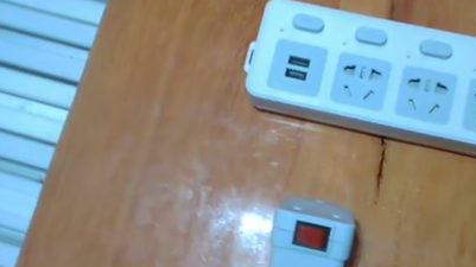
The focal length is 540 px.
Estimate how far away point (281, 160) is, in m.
0.368
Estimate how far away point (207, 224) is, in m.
0.362
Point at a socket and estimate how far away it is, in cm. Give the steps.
Pixel: (359, 89)
Edges: (334, 75), (385, 87)
Apparent span = √((385 − 334)² + (87 − 75)²) = 52 px
Physical span ≈ 3.3 cm
Distance = focal length × physical span ÷ apparent span = 540 × 3.3 ÷ 52 = 34.3 cm
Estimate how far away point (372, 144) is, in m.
0.367
